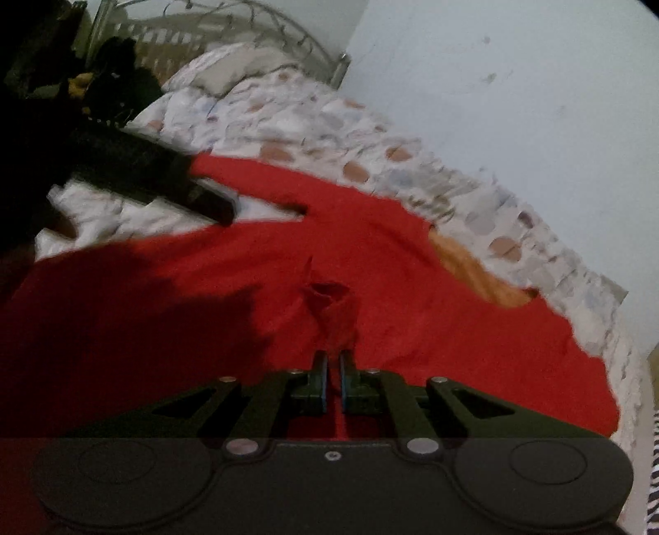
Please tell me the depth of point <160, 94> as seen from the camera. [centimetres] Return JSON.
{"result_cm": 75.5}

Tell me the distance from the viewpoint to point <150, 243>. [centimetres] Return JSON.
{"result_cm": 21.4}

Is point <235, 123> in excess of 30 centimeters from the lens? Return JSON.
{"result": true}

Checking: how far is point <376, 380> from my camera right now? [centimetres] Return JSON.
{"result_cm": 9.8}

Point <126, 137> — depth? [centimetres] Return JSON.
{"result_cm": 8.1}

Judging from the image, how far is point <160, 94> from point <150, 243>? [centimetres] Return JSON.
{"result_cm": 90.9}

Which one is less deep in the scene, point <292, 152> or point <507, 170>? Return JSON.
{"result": "point <292, 152>"}

